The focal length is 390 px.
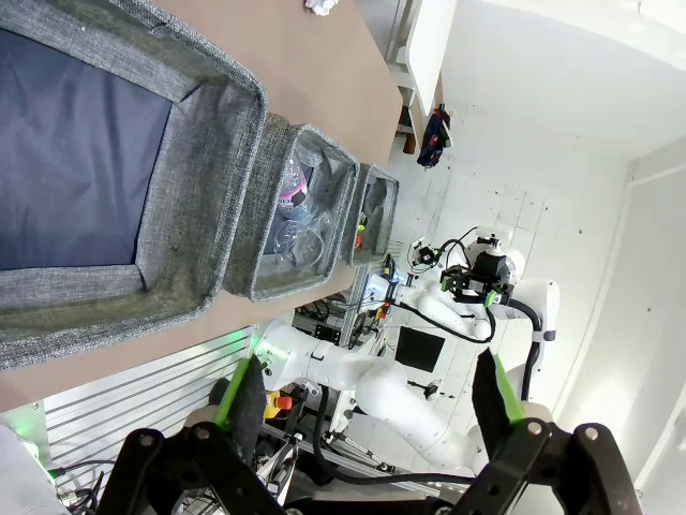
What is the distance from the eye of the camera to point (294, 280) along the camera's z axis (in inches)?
24.50

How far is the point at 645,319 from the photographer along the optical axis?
2445 millimetres

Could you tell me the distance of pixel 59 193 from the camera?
239 mm

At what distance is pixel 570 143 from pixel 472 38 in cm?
200.0

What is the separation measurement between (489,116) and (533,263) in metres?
1.62

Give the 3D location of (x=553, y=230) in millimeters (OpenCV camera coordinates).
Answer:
(2141, -338, 3627)

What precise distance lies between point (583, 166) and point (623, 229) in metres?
0.78

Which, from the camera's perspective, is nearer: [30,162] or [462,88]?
[30,162]

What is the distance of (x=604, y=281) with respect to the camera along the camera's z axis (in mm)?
3407

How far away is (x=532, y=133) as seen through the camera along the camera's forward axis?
3664mm

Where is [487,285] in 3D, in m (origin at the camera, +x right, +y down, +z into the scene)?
(0.286, 0.047, 0.755)

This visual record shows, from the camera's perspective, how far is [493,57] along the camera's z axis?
2475mm

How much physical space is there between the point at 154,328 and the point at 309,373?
0.73 metres

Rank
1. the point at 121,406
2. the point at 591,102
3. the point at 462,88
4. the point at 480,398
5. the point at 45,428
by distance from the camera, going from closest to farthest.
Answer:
the point at 480,398, the point at 45,428, the point at 121,406, the point at 591,102, the point at 462,88

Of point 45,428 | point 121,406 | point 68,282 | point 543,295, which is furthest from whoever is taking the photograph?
point 543,295

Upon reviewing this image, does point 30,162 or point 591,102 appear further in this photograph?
point 591,102

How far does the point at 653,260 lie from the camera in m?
2.57

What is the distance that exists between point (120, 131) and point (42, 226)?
0.339ft

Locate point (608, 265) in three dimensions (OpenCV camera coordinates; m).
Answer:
(2.725, 0.027, 3.416)

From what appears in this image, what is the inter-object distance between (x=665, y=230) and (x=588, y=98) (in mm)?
1263

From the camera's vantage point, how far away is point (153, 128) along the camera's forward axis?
1.023 ft

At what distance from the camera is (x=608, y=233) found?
3447mm

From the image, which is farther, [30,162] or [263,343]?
[263,343]
